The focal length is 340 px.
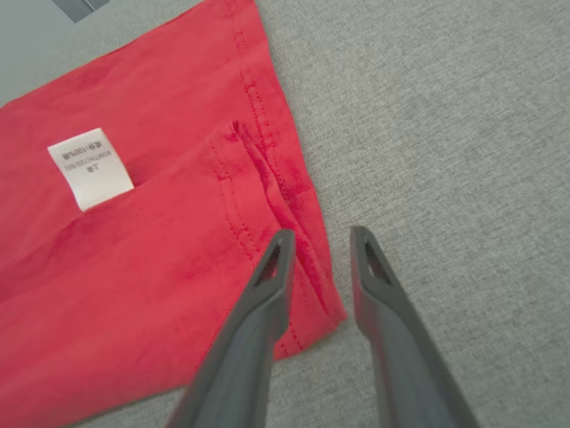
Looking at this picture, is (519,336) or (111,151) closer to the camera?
(519,336)

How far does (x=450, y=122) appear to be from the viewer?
0.430 ft

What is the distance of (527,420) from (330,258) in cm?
7.7

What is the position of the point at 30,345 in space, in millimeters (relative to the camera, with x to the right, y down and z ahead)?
(-107, 55, 147)

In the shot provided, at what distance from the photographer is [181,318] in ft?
0.419

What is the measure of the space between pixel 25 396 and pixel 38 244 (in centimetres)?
6.8

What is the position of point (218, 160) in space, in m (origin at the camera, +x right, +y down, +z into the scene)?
(-0.029, -0.023, 0.149)

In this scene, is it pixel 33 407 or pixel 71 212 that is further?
pixel 71 212

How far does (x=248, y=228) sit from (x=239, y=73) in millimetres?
87

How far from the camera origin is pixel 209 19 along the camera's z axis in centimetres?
20.3

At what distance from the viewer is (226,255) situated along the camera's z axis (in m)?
0.132

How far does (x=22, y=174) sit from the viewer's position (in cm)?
20.4

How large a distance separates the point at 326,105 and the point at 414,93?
39 millimetres

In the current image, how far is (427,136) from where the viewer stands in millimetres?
132

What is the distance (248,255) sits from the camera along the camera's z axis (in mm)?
129

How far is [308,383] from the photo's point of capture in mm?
116

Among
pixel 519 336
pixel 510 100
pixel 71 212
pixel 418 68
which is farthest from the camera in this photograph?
pixel 71 212

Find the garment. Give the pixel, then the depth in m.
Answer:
[77,253], 0.160 m
